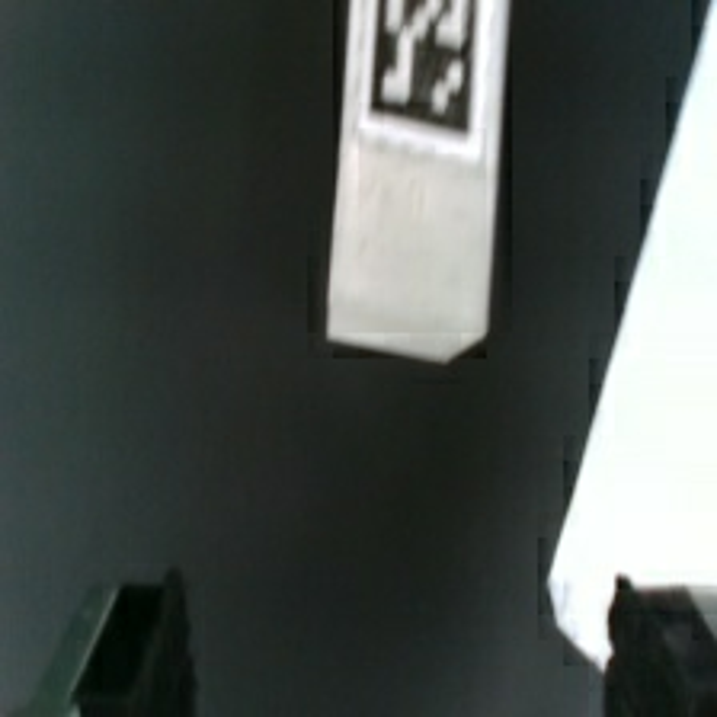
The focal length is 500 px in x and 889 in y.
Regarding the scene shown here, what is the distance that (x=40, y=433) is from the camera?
11.8 centimetres

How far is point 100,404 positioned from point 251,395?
35mm

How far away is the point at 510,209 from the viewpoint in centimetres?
13.0

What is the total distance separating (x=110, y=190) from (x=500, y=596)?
0.360 ft

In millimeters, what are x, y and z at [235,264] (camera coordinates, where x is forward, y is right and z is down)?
(124, -31, -12)

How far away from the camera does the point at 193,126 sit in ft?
0.410

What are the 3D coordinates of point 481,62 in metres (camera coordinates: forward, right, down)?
(0.098, 0.023, -0.032)

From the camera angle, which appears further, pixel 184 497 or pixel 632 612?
pixel 184 497

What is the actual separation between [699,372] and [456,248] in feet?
0.264

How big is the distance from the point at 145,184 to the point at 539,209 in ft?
0.323

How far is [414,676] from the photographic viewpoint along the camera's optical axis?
122 millimetres

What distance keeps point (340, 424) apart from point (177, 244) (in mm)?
47

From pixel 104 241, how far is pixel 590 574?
0.417ft

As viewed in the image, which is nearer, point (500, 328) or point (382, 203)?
point (382, 203)

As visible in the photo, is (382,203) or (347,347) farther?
(347,347)

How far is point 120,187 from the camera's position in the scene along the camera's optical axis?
123 mm

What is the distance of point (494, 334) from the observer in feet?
0.420

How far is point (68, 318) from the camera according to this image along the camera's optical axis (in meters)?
0.120

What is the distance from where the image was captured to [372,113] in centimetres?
9.5

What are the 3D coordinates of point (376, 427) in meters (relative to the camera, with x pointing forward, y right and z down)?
(0.124, 0.003, 0.010)

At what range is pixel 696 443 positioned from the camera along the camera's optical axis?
0.428 feet
